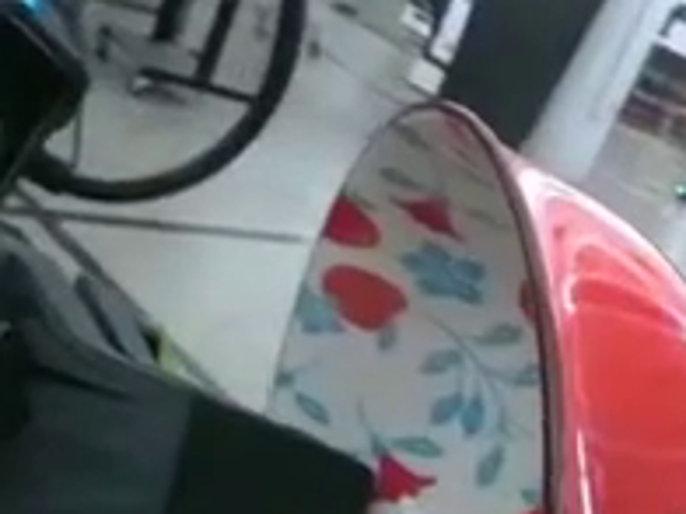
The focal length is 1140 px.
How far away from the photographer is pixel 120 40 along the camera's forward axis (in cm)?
508.0

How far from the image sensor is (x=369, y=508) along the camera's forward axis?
0.187 meters

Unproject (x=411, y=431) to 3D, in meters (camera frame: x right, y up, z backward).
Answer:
(0.012, -0.030, -0.189)

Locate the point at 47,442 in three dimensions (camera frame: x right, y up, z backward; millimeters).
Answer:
(-49, -31, -192)

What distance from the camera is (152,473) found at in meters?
0.191

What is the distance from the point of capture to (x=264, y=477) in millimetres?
192

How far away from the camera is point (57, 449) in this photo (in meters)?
0.192

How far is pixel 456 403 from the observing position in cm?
18.6

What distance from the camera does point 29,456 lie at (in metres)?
0.192

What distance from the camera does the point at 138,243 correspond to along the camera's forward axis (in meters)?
3.659

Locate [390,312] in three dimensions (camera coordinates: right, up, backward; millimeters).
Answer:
(8, -10, -192)

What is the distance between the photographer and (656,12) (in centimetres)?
488.9
